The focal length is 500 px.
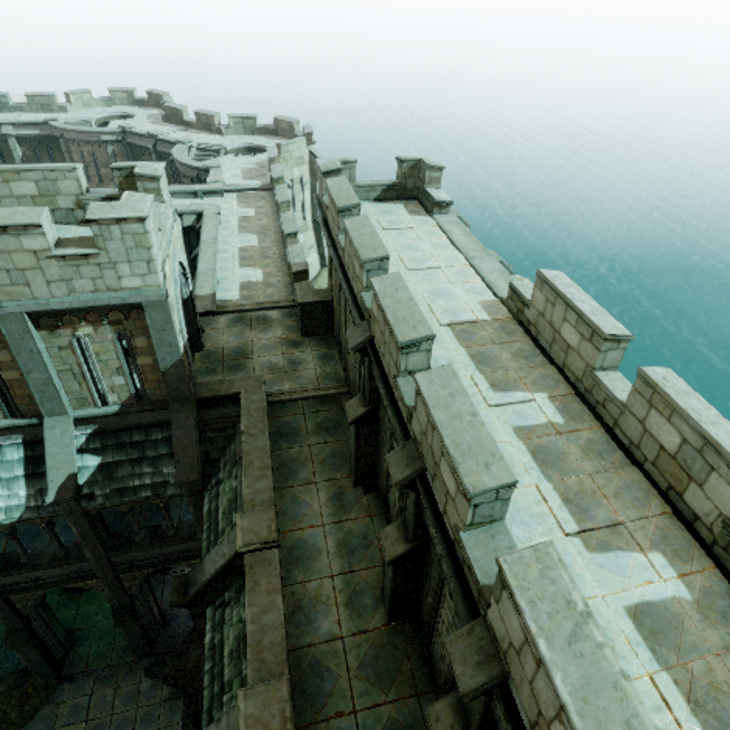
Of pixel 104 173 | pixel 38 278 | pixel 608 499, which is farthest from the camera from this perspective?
pixel 104 173

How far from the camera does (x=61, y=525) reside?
1792 centimetres

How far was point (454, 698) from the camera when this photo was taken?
715 cm

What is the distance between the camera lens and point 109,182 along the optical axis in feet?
137

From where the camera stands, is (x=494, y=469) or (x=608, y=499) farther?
(x=608, y=499)

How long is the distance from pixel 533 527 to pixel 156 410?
1156cm

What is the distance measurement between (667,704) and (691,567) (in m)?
1.87

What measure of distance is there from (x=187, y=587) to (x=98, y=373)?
19.7ft

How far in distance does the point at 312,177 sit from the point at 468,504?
1354 inches

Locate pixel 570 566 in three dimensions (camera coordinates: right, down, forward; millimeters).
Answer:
(2692, 2601, 6531)

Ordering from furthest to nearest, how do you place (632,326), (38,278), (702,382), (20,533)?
(632,326), (702,382), (20,533), (38,278)

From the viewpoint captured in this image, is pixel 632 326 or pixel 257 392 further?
pixel 632 326

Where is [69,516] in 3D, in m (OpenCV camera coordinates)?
(-8.28, 4.21, 14.58)

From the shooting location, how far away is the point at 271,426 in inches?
586

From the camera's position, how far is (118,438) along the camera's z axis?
14.8m

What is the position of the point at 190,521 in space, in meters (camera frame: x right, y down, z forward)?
(-5.73, 5.10, 16.99)

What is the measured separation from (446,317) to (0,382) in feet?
37.8

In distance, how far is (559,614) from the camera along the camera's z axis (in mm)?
4736

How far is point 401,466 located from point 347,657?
190 inches

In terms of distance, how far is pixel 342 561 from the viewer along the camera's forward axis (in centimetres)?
1165

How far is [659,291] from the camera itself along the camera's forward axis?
6895 centimetres

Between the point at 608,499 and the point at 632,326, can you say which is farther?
the point at 632,326

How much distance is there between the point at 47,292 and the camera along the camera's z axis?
38.7ft
